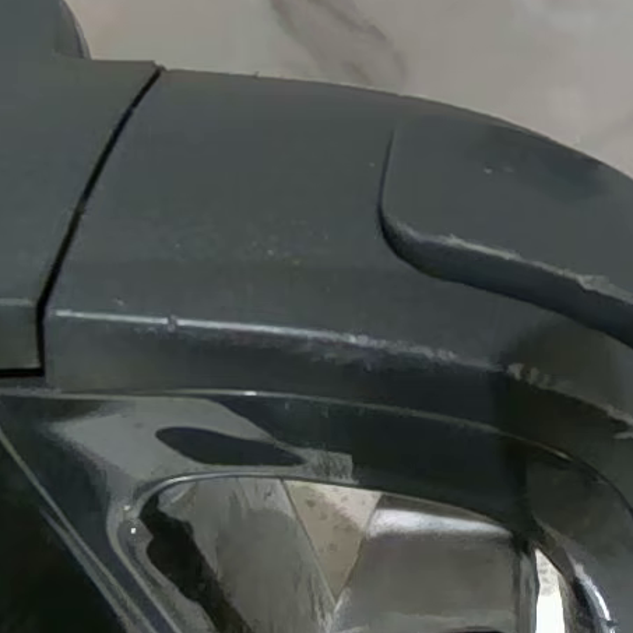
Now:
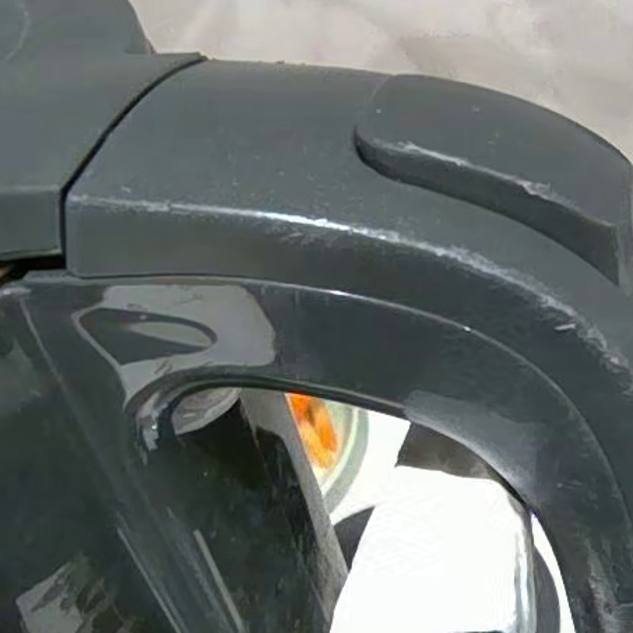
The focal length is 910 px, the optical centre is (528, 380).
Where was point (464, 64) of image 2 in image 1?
out of view
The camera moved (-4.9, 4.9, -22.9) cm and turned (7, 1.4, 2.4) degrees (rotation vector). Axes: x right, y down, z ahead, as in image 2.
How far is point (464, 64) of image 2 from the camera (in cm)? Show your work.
Same point in image 1: out of view, so can't triangulate
Depth ≈ 48.5 cm
